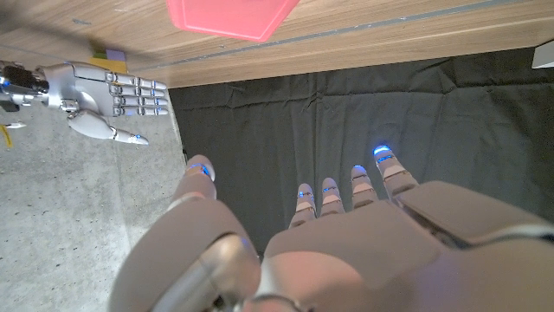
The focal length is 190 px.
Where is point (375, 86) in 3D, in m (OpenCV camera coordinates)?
(0.334, -0.250, 0.657)

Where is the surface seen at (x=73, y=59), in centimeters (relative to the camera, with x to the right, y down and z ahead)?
(-51.9, -24.7, 48.6)

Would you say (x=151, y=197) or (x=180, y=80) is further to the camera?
(x=151, y=197)

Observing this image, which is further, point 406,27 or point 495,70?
point 495,70

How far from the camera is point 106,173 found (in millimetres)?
787

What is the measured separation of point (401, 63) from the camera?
61.2 cm

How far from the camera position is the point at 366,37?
38.8cm

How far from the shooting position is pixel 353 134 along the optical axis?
0.731 m

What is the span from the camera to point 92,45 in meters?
0.404

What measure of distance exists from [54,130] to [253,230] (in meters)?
0.866

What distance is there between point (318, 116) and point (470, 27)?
451 mm

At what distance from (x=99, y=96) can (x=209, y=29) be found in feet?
0.999

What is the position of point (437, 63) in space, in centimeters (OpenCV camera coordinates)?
(48.3, -28.3, 58.0)

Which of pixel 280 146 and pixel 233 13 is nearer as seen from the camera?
pixel 233 13

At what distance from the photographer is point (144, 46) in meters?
0.413

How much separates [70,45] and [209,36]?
1.005 feet

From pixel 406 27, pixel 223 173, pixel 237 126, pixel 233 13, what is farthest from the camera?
pixel 223 173

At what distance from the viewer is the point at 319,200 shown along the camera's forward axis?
86.0 centimetres

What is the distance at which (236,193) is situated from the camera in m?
1.042

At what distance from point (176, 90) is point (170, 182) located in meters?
0.457

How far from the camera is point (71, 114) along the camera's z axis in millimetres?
341

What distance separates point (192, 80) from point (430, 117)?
2.727ft

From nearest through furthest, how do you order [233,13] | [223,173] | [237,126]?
[233,13]
[237,126]
[223,173]
